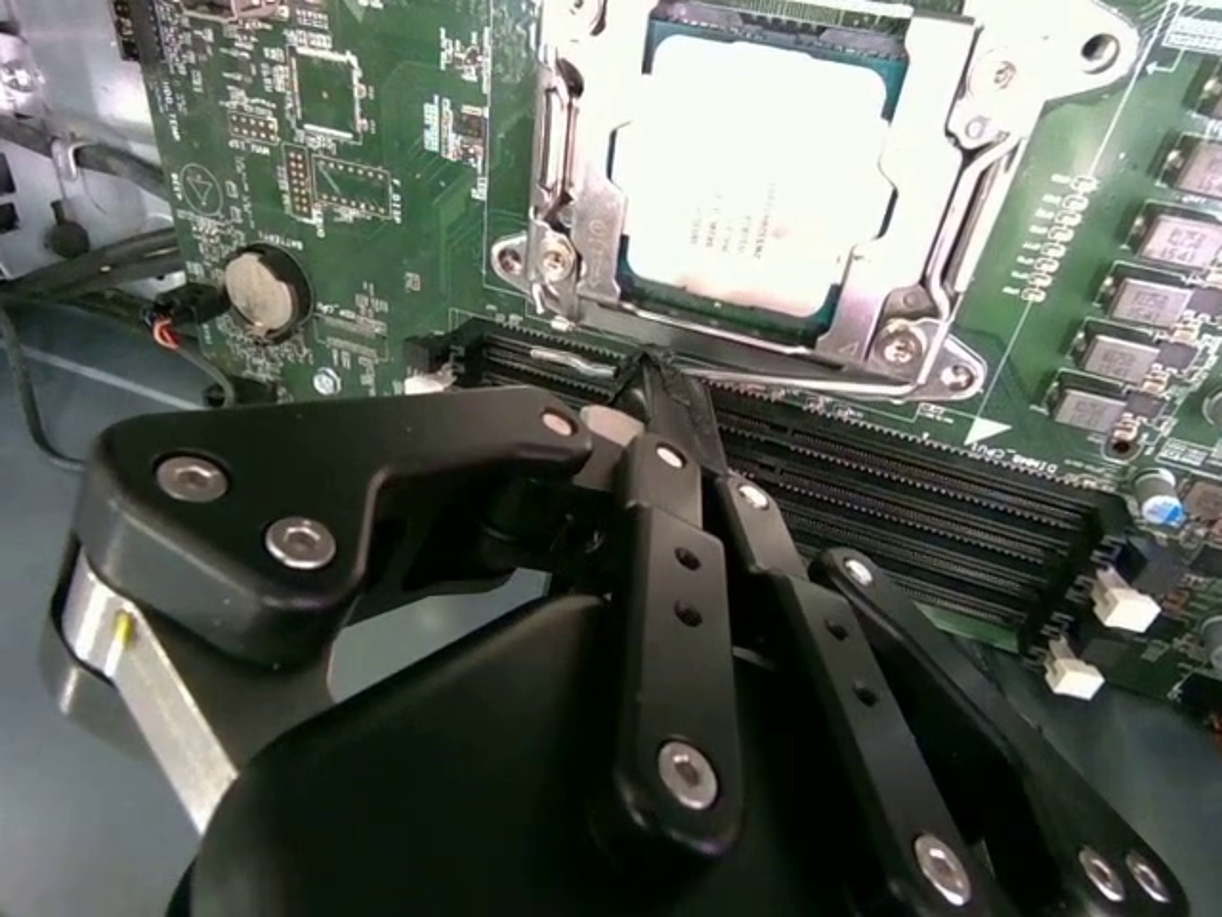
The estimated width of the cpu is 0.049 m.
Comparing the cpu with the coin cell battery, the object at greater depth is the coin cell battery.
